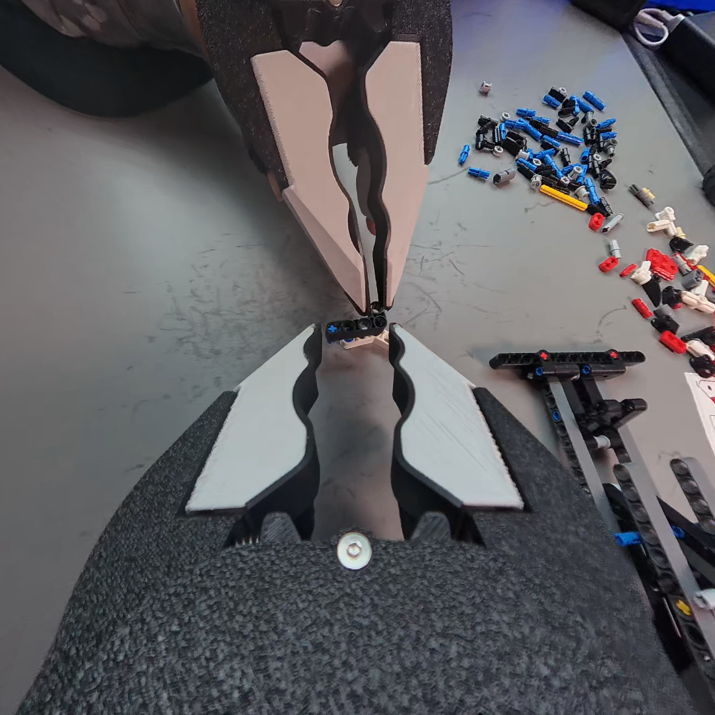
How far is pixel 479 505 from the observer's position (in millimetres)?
63

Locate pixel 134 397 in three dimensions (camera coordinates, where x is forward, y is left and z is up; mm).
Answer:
(143, 106, -19)

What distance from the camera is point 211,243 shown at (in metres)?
0.176

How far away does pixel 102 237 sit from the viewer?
0.545ft

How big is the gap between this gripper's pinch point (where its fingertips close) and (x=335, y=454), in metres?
0.064

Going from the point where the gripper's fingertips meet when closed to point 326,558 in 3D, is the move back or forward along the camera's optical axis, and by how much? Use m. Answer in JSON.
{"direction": "back", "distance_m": 0.102}

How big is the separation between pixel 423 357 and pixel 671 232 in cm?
28.7

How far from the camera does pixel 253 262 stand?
0.581 ft

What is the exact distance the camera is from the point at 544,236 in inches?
8.84

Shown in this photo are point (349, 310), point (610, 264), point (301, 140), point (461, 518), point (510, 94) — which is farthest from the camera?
point (510, 94)

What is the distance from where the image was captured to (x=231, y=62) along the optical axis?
10.3 centimetres

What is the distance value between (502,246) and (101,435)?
0.854 feet

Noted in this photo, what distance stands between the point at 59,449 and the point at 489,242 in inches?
10.56

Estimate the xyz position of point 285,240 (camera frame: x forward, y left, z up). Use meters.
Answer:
(0.186, 0.044, 0.072)

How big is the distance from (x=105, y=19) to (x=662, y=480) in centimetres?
41.4

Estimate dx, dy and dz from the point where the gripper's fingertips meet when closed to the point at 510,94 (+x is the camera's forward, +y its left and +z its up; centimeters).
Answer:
(12.3, -14.1, 22.7)

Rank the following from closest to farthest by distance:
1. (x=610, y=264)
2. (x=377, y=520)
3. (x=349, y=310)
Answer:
(x=377, y=520)
(x=349, y=310)
(x=610, y=264)

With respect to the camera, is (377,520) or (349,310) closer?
(377,520)

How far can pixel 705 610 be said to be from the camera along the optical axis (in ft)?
0.360

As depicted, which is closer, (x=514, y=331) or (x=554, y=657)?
(x=554, y=657)

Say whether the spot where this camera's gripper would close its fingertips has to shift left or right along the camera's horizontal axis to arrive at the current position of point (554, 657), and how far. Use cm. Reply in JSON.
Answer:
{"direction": "right", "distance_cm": 2.7}

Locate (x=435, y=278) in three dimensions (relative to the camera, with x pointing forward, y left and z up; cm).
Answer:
(19.6, -5.1, 5.2)

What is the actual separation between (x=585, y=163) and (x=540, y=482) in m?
0.316

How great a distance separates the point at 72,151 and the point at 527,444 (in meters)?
0.279

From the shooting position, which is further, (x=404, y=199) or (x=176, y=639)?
(x=404, y=199)

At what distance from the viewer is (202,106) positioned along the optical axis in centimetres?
20.8

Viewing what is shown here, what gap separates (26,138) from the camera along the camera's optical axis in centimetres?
17.7
